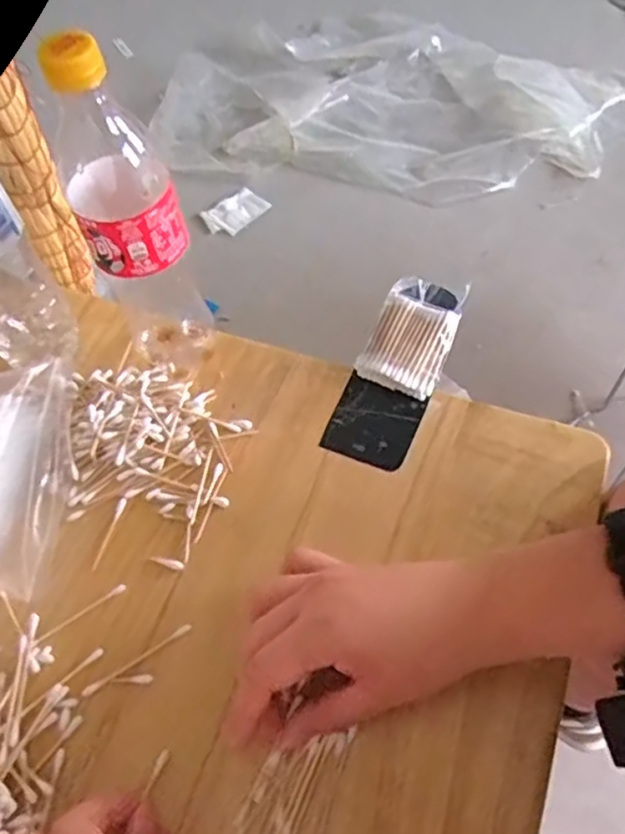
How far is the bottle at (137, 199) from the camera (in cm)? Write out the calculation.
Edge pixels: (51, 34), (195, 364)
Real span ≈ 22.9 cm
Span in pixels = sqrt((195 - 51)^2 + (364 - 34)^2) = 360 px
Focal length ≈ 660 px
Distance from the camera = focal length * real span / span in pixels = 660 * 22.9 / 360 = 42.0 cm
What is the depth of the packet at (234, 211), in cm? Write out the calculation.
Edge pixels: (208, 231), (259, 196)
Real span ≈ 12.8 cm
Span in pixels = sqrt((259 - 208)^2 + (231 - 196)^2) = 62 px
Distance from the camera = focal length * real span / span in pixels = 660 * 12.8 / 62 = 136.3 cm
